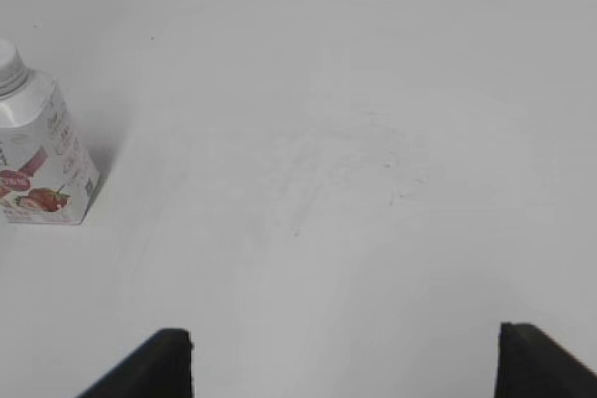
Quick one: is the bottle leftward of the tool tip?
=> yes
I need the approach-axis distance from the fingertips to the bottle. [m] Number only.
=> 0.282
